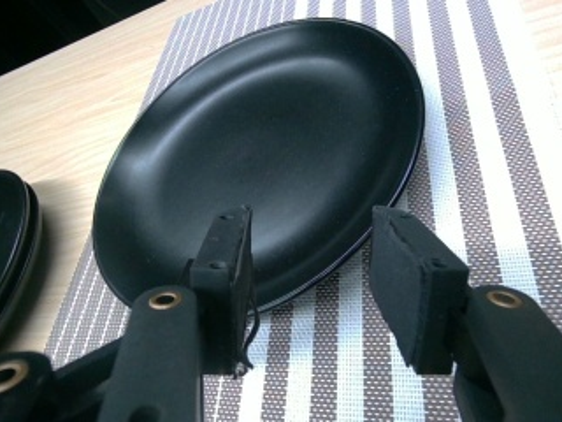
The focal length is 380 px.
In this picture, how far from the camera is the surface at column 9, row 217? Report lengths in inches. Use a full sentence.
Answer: Measured from the camera, the surface at column 9, row 217 is 12.4 in away.
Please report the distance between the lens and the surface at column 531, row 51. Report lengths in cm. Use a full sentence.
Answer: The camera sees the surface at column 531, row 51 at a depth of 20.2 cm.
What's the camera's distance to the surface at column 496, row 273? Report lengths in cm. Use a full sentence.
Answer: The range from the camera to the surface at column 496, row 273 is 15.5 cm.
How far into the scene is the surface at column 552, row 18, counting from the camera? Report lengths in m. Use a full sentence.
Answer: Seen from the camera, the surface at column 552, row 18 lies at a depth of 0.207 m.
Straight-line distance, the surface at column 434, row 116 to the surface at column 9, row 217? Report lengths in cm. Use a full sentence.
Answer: The straight-line distance between the surface at column 434, row 116 and the surface at column 9, row 217 is 33.2 cm.
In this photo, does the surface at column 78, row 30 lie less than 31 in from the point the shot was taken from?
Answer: no
